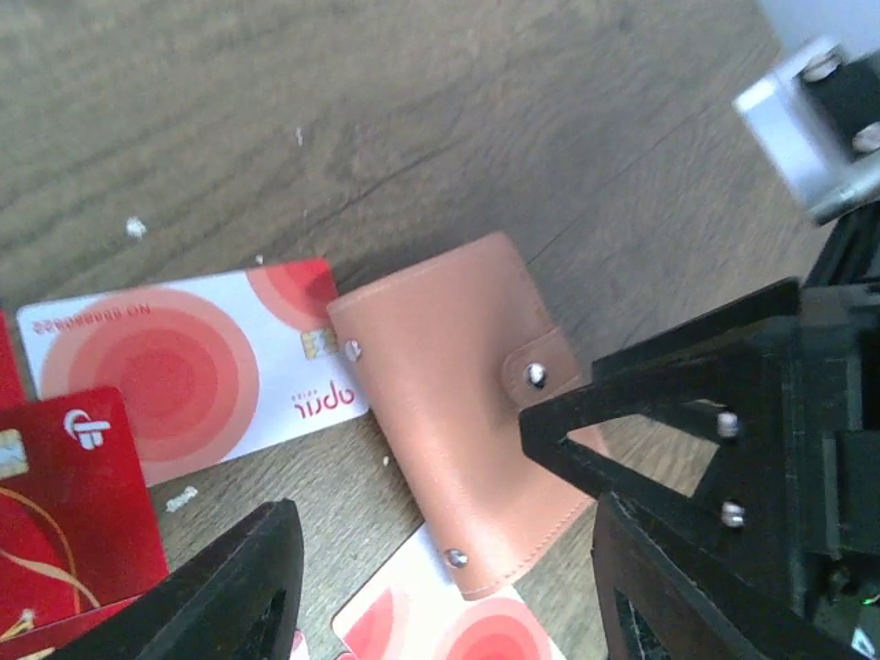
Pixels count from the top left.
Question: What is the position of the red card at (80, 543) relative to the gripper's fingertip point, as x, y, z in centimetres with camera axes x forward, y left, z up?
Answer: (3.9, 9.2, -1.8)

